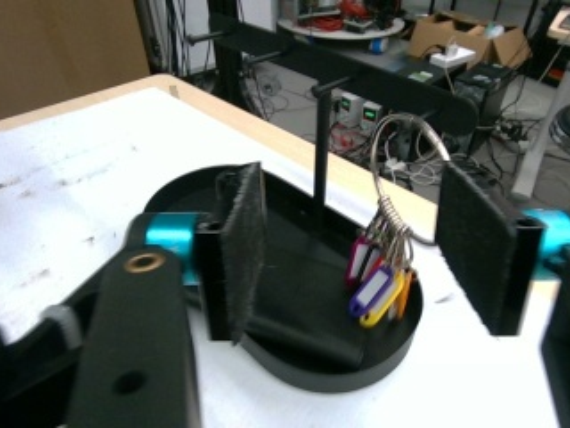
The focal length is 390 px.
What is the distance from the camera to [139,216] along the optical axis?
0.093m

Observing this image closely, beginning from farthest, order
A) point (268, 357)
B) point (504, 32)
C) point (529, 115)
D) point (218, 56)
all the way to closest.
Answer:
point (504, 32) → point (529, 115) → point (218, 56) → point (268, 357)

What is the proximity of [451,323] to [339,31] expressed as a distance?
2777 millimetres

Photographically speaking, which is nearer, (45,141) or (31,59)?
(45,141)

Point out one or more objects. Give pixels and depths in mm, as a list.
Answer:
- tags [374,286]: 294 mm

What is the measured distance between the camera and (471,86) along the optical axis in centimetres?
151.2

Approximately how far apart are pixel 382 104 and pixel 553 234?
19.8cm

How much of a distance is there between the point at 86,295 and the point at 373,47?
308.2 cm

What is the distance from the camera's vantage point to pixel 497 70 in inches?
62.73

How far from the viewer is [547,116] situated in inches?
57.25

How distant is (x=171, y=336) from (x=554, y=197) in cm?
175.8

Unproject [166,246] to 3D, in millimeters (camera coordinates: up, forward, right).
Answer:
(-7, 85, -25)

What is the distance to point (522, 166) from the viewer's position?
1.488 m

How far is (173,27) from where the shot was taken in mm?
1272

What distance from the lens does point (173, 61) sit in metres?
1.326

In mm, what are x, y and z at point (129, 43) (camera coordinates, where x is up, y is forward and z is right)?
(818, 1926, -743)

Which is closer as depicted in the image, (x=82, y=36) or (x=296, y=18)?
(x=82, y=36)

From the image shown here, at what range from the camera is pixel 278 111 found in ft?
6.811
